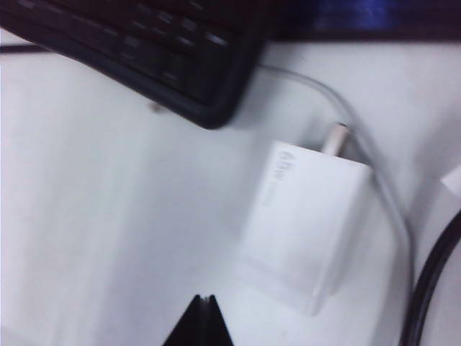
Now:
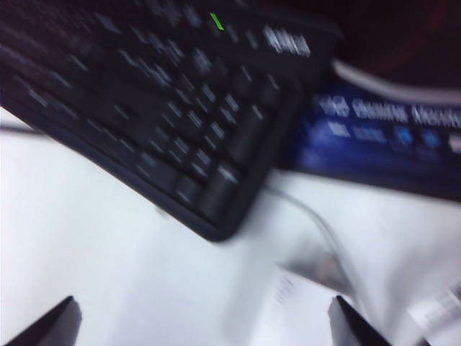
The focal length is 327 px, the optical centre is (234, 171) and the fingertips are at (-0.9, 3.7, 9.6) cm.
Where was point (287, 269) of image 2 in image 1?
[286, 142]
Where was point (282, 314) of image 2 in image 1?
[282, 192]
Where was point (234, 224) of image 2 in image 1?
[229, 102]
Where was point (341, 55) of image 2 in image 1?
out of view
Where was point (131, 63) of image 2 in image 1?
out of view
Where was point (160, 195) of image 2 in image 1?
[148, 82]
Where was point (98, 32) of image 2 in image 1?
out of view
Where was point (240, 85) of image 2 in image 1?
out of view
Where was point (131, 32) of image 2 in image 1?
out of view
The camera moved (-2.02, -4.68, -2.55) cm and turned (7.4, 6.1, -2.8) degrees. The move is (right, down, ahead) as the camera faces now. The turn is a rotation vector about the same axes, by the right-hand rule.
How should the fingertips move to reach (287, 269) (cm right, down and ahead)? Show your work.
Same point in image 1: (286, 142)
Lens distortion: small
With the camera's turn undone = (286, 142) rotated by (-7.4, -6.1, 2.8) degrees = (251, 186)
Shift in y = 186 − 269 = -83 px
Pixels from centre = 186 − 171 = 15 px
Depth = (focal length × move down − pixels from centre × move ahead) / shift = (327 × (-4.68) − 15 × (-2.55)) / (-83) = (-1530.36 − (-38.25)) / (-83) = -1492.11 / (-83) = 18.0 cm
Right of the camera = (x − centre x) × depth / focal length = (287 − 234) × 18.0 / 327 = 2.9 cm
Down from the camera = (y − centre y) × depth / focal length = (269 − 171) × 18.0 / 327 = 5.4 cm
Offset = (right, down, depth) − fingertips = (2.9, 5.4, 18.0) − (-0.9, 3.7, 9.6) = (3.8, 1.7, 8.4) cm
Between the fingers? no
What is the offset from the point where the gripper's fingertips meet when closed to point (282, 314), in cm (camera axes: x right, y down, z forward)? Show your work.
Same point in image 1: (282, 192)
Lens distortion: small
With the camera's turn undone = (282, 192) rotated by (-7.4, -6.1, 2.8) degrees = (245, 236)
Shift in y = 236 − 314 = -78 px
Pixels from centre = 236 − 171 = 65 px
Depth = (focal length × move down − pixels from centre × move ahead) / shift = (327 × (-4.68) − 65 × (-2.55)) / (-78) = (-1530.36 − (-165.75)) / (-78) = -1364.61 / (-78) = 17.5 cm
Right of the camera = (x − centre x) × depth / focal length = (282 − 234) × 17.5 / 327 = 2.6 cm
Down from the camera = (y − centre y) × depth / focal length = (314 − 171) × 17.5 / 327 = 7.7 cm
Offset = (right, down, depth) − fingertips = (2.6, 7.7, 17.5) − (-0.9, 3.7, 9.6) = (3.5, 4.0, 7.9) cm
Between the fingers? no
